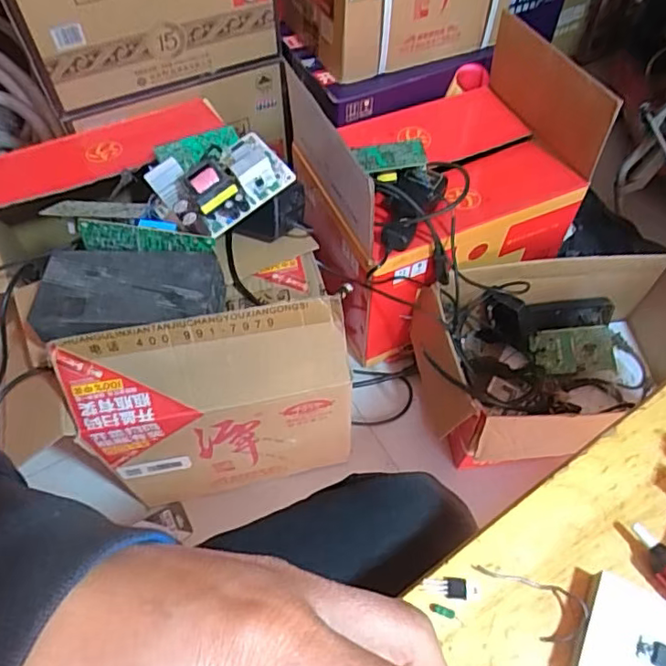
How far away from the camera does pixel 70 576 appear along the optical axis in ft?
0.51

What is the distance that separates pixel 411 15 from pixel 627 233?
592 mm

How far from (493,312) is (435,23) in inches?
19.01

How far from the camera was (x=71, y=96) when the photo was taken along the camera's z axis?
0.88 m

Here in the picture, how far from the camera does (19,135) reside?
120.7cm

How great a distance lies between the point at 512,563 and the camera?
30.4cm

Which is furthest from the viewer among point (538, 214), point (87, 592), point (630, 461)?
point (538, 214)

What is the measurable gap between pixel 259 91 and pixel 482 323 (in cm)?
57.9

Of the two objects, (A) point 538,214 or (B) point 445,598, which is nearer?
(B) point 445,598

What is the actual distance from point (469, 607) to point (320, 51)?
35.61 inches

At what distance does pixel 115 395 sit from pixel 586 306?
757 mm

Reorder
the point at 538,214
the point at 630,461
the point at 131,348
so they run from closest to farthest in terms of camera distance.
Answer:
1. the point at 630,461
2. the point at 131,348
3. the point at 538,214

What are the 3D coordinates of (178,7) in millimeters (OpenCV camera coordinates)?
(-234, -494, 867)

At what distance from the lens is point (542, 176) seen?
86.6 cm

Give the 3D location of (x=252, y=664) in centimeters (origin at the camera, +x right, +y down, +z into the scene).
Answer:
(-2.1, 8.6, 15.0)

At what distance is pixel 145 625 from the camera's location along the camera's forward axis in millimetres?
152

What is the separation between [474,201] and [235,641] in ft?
2.60

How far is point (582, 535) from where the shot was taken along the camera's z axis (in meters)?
0.31

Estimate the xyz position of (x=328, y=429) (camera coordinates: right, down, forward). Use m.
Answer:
(-0.006, 0.131, 0.773)

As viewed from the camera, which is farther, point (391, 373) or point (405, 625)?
point (391, 373)

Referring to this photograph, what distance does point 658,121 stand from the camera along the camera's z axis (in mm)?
999

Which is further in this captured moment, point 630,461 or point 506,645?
point 630,461

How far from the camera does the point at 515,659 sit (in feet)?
0.91
